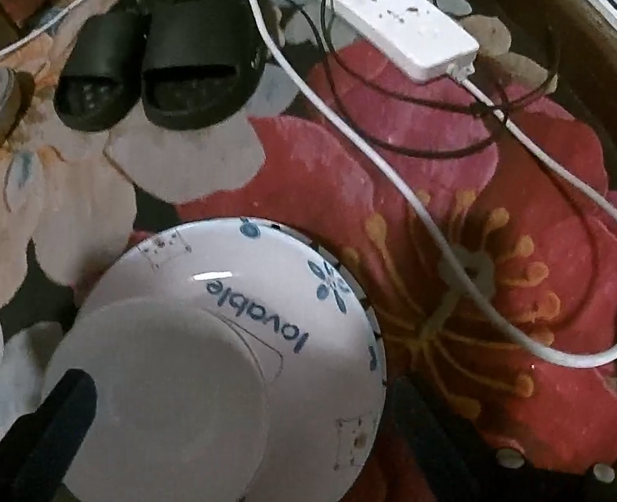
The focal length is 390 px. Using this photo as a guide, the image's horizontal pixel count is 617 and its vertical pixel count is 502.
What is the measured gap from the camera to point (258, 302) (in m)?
0.226

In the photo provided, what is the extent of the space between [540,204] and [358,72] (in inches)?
7.72

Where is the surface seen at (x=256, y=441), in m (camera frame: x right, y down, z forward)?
(-0.019, 0.080, 0.146)

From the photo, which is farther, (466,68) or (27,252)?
(466,68)

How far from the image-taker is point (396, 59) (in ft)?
1.014

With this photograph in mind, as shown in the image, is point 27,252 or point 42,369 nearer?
point 42,369

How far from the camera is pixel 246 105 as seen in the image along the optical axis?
31.2 centimetres

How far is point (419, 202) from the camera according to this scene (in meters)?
0.270

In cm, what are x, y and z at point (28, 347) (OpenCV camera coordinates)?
(-22.9, 7.8, 24.6)

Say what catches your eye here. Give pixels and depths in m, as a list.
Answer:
- white power strip (395, 22): 0.310 m

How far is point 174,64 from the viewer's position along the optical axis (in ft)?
0.915

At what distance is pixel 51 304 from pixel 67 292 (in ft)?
0.063

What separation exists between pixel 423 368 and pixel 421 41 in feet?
0.900

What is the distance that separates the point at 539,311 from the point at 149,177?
0.329m

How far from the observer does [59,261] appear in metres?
0.270

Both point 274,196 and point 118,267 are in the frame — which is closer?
point 118,267

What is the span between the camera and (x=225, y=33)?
0.289m

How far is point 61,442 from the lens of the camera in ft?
0.238
